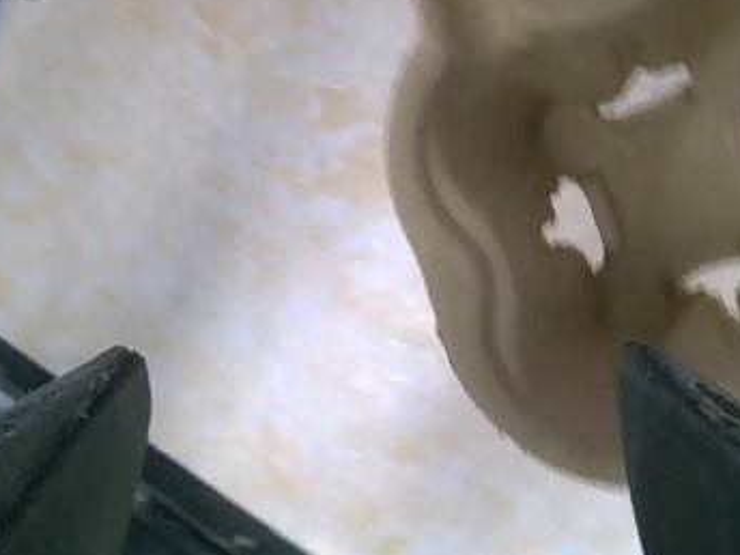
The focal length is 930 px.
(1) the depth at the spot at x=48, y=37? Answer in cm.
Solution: 69.5 centimeters, roughly.
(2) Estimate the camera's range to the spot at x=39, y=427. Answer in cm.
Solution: Roughly 10.6 centimeters.
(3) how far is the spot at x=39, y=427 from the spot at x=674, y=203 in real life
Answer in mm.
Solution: roughly 142 millimeters
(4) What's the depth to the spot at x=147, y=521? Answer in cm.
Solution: Looks like 59.9 centimeters.
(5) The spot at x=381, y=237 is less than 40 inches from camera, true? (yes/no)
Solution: yes
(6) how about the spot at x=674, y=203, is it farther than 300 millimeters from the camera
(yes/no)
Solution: no
